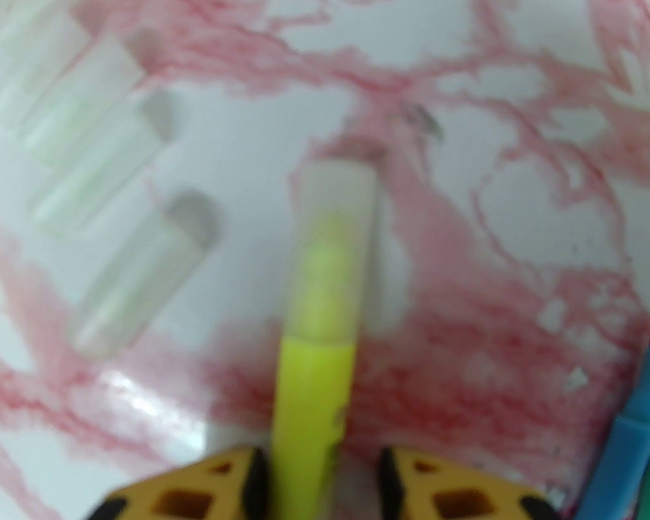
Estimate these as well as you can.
Q: What depth does the camera see the yellow pen at (315, 360) at?
A: I'd say 0.080m.
Q: Looking at this photo, what's the depth of point (427, 141)?
A: Approximately 0.092m.
Q: What distance is the translucent pen cap at (337, 205) from the camera at?
A: The translucent pen cap at (337, 205) sits about 0.088m away.
Q: How far is the translucent pen cap at (337, 205) from the yellow pen at (315, 360)?
A: Around 0.032m.
Q: i need the depth for point (435, 213)
A: Around 0.092m.
Q: please estimate depth for point (111, 177)
A: About 0.096m.
Q: What is the depth value of point (622, 117)?
A: It's about 0.089m away.
